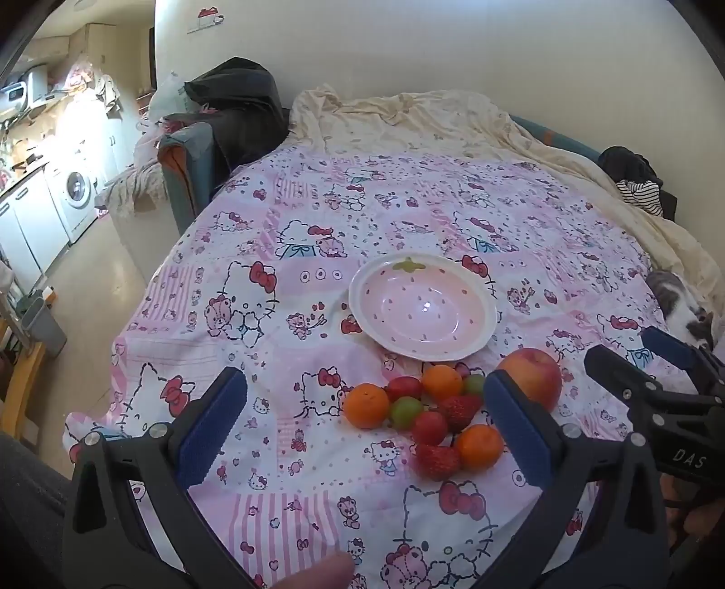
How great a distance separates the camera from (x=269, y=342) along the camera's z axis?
0.982 ft

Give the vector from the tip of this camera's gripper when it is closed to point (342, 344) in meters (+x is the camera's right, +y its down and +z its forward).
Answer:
(-0.024, 0.026, 0.179)

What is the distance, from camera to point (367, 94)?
1.354 metres

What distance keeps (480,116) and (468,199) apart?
1.041 meters

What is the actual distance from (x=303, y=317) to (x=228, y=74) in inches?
48.55

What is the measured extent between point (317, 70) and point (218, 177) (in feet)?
3.855

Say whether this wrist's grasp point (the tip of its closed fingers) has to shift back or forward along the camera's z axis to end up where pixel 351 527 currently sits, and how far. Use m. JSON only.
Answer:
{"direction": "forward", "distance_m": 0.025}

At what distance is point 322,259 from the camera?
40.1 centimetres

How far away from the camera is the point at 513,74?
1.108 meters

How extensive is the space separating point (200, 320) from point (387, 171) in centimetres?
62.0

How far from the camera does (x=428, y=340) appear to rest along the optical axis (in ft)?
1.118

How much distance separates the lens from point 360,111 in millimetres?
1256

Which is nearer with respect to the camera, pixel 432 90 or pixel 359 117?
pixel 359 117

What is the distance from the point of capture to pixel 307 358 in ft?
0.932

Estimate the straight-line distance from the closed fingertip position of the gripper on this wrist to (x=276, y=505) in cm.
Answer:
15.2

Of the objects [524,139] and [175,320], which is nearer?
[175,320]

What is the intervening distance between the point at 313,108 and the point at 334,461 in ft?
4.862

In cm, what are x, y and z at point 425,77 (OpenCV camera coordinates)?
(38.0, -131.5, 132.2)

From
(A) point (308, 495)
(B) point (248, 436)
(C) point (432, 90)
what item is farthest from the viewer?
(C) point (432, 90)

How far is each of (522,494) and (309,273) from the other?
0.370 m

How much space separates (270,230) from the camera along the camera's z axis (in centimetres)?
44.4

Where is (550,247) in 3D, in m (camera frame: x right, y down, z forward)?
(0.385, -0.090, 0.481)

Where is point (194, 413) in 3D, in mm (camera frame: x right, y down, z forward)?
(-57, 41, 74)

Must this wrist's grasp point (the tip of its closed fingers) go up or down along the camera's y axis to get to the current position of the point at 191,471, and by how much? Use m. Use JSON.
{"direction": "down", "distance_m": 0.020}

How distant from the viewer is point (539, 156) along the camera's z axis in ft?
3.066

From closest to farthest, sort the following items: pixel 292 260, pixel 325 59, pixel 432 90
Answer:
pixel 292 260, pixel 325 59, pixel 432 90

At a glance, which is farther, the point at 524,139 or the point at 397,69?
the point at 397,69
